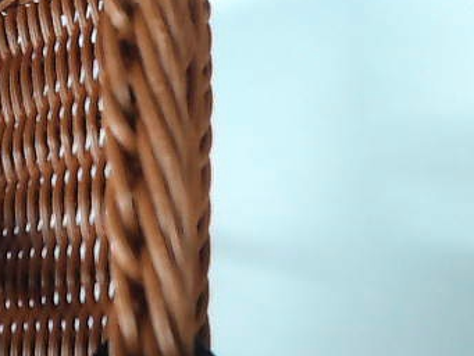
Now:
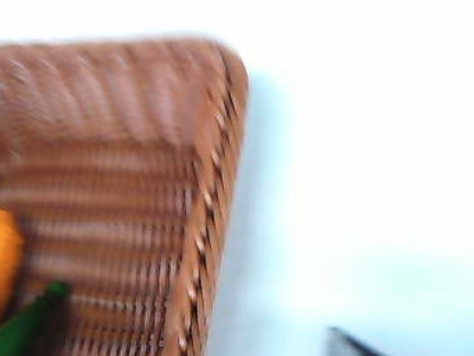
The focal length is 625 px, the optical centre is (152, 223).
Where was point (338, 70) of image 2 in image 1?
out of view
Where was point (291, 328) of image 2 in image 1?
out of view
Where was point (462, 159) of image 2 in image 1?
out of view
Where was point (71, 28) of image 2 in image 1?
out of view
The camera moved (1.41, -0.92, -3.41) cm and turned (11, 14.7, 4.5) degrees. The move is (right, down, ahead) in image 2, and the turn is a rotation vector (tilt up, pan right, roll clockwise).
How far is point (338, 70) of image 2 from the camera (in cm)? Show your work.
Match in image 1: out of view, so can't triangulate
Depth by eye: about 35.4 cm
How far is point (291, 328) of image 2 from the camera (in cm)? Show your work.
Match in image 1: out of view, so can't triangulate
Depth by eye: about 30.3 cm
